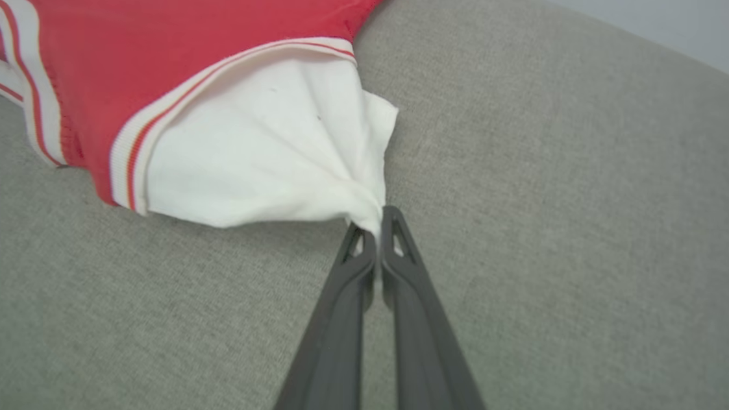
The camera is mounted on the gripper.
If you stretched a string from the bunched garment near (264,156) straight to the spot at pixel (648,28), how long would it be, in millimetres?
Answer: Somewhere around 530 mm.
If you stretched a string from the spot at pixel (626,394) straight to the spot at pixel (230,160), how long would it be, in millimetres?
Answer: Somewhere around 202 mm.
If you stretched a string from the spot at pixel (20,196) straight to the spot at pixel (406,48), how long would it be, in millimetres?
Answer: Somewhere around 246 mm.
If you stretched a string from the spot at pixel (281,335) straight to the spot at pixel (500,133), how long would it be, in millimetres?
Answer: Somewhere around 166 mm.
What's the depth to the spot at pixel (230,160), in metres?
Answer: The spot at pixel (230,160) sits about 0.120 m away.
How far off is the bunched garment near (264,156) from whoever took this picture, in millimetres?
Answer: It's roughly 121 mm from the lens.
